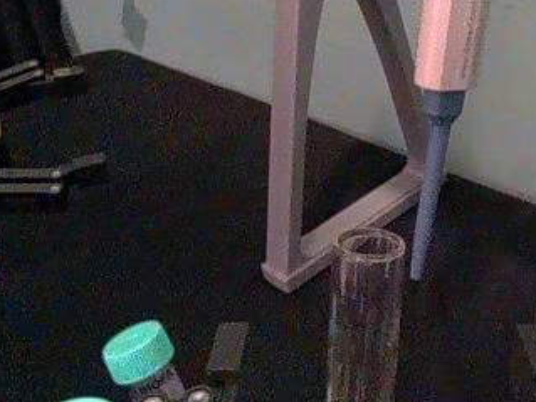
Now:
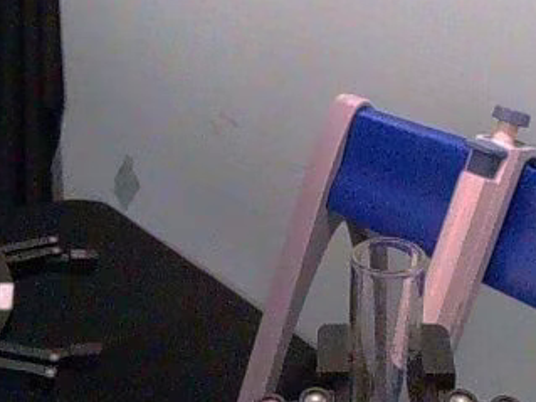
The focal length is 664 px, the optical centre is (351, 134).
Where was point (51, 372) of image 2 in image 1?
[56, 188]
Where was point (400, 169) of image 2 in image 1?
out of view
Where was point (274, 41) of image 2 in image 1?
out of view
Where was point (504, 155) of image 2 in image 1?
out of view
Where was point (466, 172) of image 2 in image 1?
out of view
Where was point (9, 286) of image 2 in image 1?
out of view
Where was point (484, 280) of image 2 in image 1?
out of view
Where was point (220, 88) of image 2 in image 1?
out of view
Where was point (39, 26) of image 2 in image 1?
out of view
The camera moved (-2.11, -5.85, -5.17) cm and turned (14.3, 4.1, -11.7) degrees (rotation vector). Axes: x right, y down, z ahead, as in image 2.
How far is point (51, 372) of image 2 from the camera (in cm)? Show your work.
In image 1: (56, 188)
Lens distortion: small
With the camera's turn undone = (56, 188) rotated by (-14.3, -4.1, 11.7) degrees = (-40, 293)
Shift in x = -40 - 51 = -91 px
Pixels from centre = -40 - 351 = -391 px
Depth = (focal length · move right - pixels from centre · move ahead) / shift = (664 · (-2.11) - (-391) · (-5.17)) / (-91) = (-1401.04 - 2021.47) / (-91) = -3422.51 / (-91) = 37.6 cm
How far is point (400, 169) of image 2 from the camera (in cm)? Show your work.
In image 1: out of view, so can't triangulate
Depth ≈ 38.7 cm
